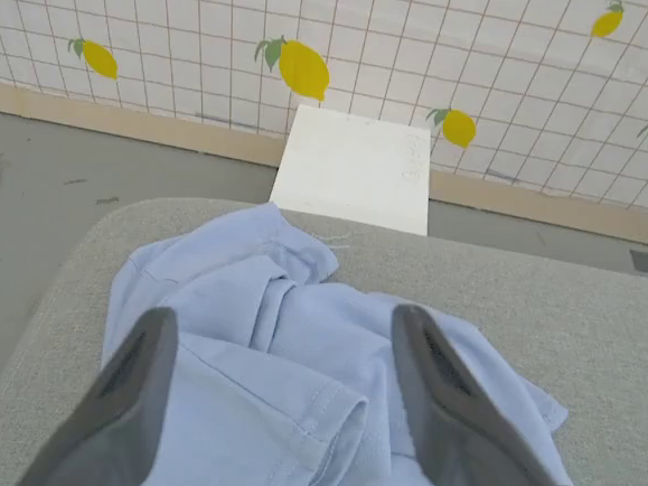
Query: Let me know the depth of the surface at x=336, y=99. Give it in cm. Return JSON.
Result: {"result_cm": 89.5}
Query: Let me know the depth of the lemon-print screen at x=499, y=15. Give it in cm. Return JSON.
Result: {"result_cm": 77.5}
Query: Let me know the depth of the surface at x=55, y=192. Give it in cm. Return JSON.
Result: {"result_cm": 90.2}
